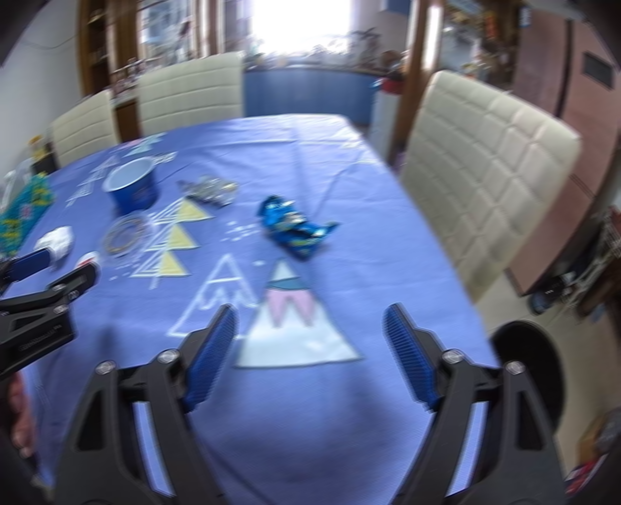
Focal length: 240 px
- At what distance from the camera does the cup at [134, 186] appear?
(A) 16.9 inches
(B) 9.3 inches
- (B) 9.3 inches
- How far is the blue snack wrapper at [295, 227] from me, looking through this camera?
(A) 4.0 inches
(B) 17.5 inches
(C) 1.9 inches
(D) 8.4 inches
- (D) 8.4 inches
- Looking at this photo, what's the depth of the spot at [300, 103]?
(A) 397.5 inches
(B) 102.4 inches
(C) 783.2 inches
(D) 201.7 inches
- (B) 102.4 inches
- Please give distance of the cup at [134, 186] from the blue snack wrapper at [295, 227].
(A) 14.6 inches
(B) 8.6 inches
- (B) 8.6 inches
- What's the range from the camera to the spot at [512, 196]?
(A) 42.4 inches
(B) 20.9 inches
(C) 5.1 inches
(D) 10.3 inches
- (D) 10.3 inches
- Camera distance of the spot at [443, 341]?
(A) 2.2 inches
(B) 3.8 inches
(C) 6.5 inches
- (C) 6.5 inches
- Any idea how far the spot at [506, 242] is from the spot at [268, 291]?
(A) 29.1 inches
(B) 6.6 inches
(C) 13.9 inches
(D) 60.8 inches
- (C) 13.9 inches
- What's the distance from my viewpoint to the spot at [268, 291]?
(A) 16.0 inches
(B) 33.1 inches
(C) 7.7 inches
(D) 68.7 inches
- (C) 7.7 inches
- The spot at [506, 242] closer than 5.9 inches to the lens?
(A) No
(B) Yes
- (A) No
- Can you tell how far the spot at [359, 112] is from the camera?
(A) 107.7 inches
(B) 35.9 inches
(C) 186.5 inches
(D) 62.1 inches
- (A) 107.7 inches
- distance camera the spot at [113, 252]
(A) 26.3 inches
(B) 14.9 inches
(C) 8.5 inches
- (C) 8.5 inches
